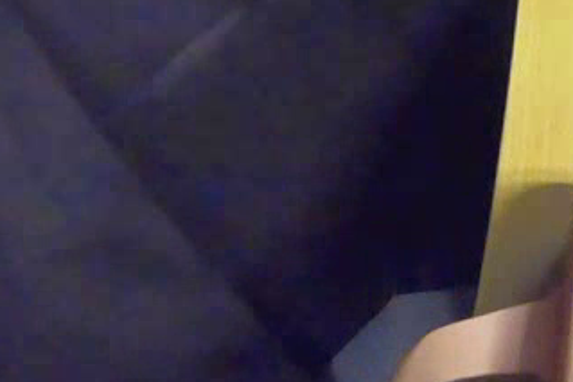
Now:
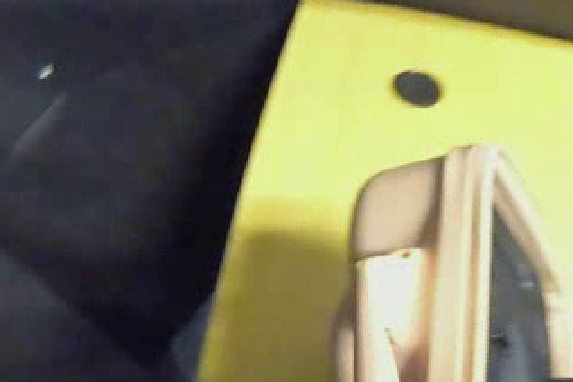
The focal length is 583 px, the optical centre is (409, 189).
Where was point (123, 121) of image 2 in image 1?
[313, 53]
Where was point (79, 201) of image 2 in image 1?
[254, 149]
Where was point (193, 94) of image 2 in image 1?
[396, 30]
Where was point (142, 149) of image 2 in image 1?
[334, 94]
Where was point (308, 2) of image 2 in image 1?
out of view
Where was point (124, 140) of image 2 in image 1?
[314, 78]
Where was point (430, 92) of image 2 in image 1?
out of view
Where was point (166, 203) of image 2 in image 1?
[356, 168]
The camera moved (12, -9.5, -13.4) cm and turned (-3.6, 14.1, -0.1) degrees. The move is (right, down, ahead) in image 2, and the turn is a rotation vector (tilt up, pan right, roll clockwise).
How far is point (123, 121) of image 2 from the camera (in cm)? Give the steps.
Same point in image 1: (313, 53)
Lens distortion: too large to triangulate
Estimated depth: about 64.9 cm
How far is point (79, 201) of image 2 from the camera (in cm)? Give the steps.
Same point in image 1: (254, 149)
Lens distortion: too large to triangulate
Estimated depth: about 62.7 cm
